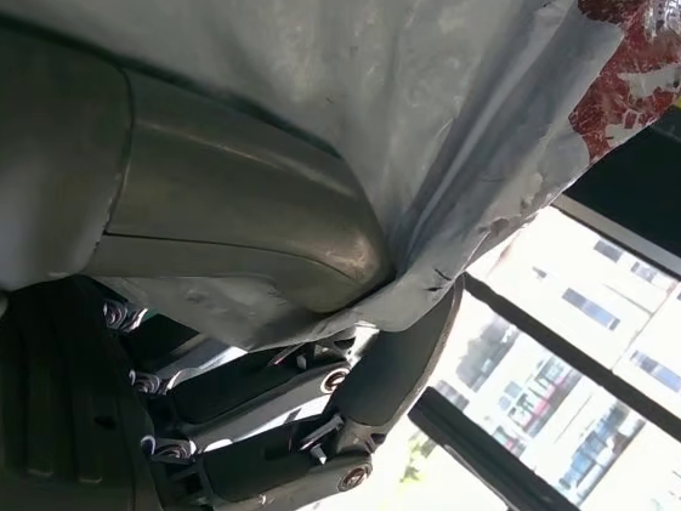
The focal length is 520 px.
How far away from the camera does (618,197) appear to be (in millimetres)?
268

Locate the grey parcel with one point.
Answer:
(452, 101)

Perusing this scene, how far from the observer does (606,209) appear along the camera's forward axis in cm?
27.0

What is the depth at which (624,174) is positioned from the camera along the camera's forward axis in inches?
10.54

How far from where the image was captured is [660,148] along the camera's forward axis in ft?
0.863
